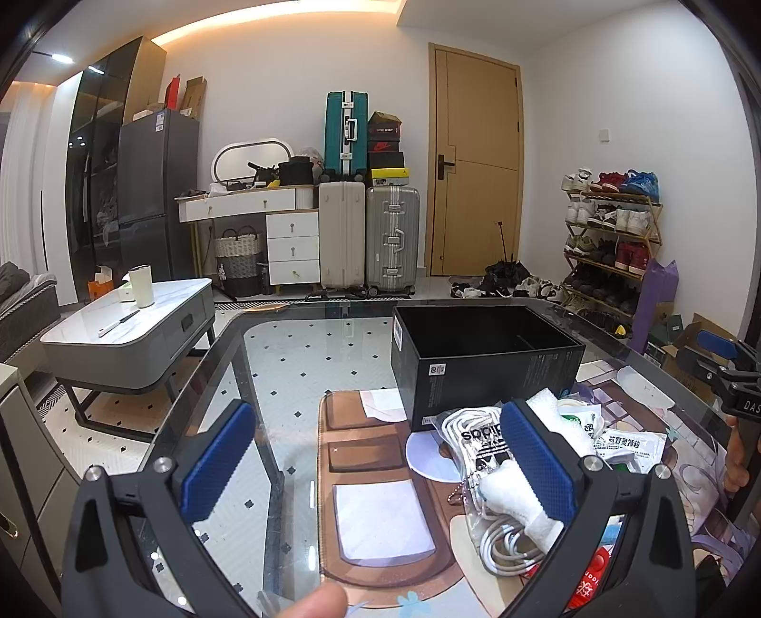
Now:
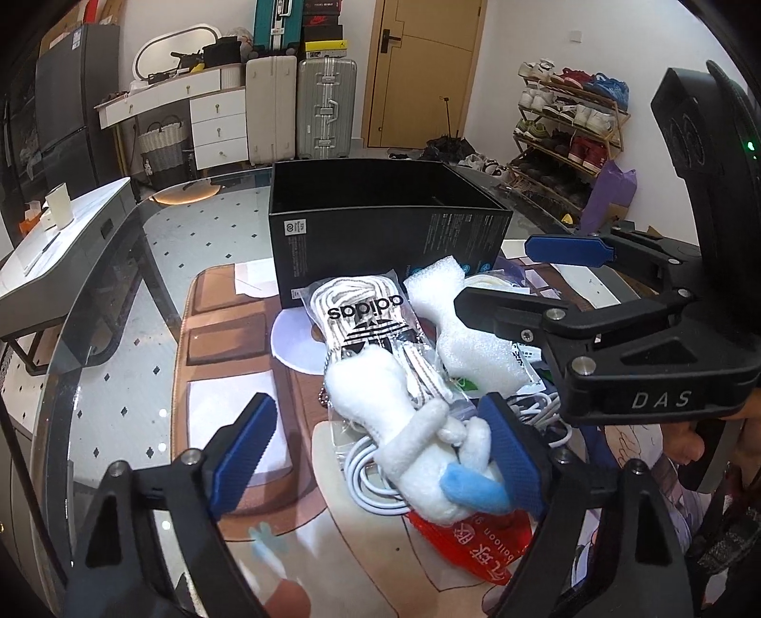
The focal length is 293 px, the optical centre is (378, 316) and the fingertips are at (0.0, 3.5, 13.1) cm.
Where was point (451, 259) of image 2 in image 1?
[547, 391]
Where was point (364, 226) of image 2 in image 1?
[486, 369]
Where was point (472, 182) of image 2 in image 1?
[552, 323]
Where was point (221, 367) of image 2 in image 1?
[364, 475]
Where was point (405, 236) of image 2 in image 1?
[511, 374]
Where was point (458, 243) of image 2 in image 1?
[547, 376]
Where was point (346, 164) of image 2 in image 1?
[455, 312]
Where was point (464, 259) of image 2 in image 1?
[550, 388]
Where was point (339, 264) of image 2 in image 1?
[462, 397]
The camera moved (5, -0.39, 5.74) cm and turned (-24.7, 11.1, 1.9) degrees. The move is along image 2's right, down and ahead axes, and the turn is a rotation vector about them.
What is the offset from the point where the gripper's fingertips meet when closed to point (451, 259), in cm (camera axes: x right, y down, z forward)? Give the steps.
In image 1: (547, 391)
Lens distortion: too large to triangulate
Depth by eye ~ 17.6 cm
Right of the camera = (x - centre x) * depth / focal length = (451 - 378) * 17.6 / 293 = 4.4 cm
Down from the camera = (y - centre y) * depth / focal length = (259 - 316) * 17.6 / 293 = -3.4 cm
Offset = (right, down, depth) - fingertips = (4.4, -3.4, 17.6) - (0.0, 3.5, 13.1) = (4.4, -6.9, 4.5) cm
Between the fingers? no
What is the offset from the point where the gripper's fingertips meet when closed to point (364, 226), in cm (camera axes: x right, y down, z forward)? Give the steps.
In image 1: (486, 369)
Lens distortion: too large to triangulate
Depth by eye ~ 17.5 cm
Right of the camera ~ -0.9 cm
Down from the camera ~ -5.6 cm
Offset = (right, down, depth) - fingertips = (-0.9, -5.6, 17.5) - (0.0, 3.5, 13.1) = (-0.9, -9.1, 4.4) cm
Between the fingers? no
